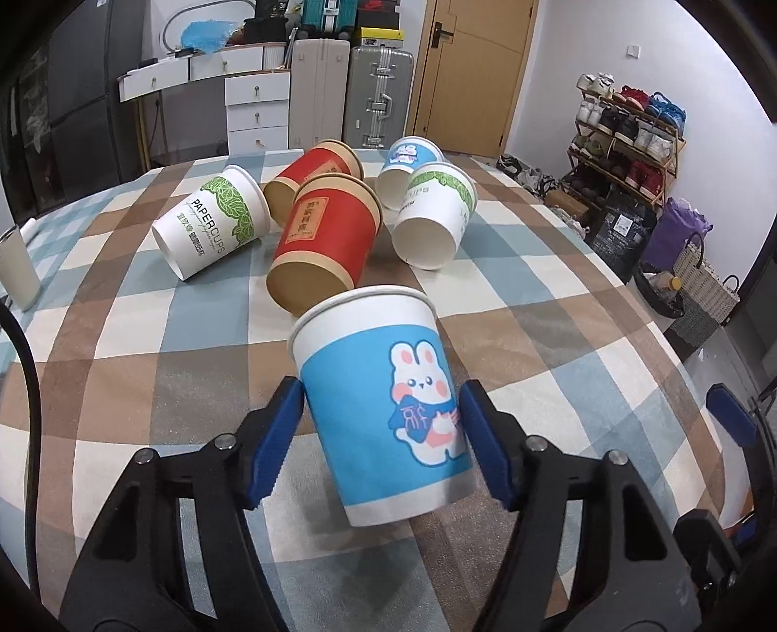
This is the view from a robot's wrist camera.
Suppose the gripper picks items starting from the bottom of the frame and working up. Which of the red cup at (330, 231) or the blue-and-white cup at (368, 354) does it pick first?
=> The blue-and-white cup.
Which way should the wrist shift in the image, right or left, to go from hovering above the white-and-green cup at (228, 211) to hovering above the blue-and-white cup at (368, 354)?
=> Right.
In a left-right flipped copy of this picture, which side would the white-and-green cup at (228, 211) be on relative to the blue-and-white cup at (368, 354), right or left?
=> Right.
